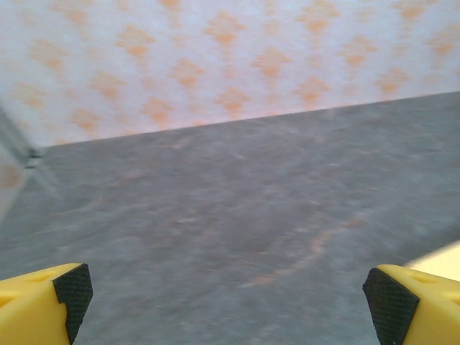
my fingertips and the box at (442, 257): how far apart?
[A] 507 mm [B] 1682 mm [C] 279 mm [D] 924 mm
C
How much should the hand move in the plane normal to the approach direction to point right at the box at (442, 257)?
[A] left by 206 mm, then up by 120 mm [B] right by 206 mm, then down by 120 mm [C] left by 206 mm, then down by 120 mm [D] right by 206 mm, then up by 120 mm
B
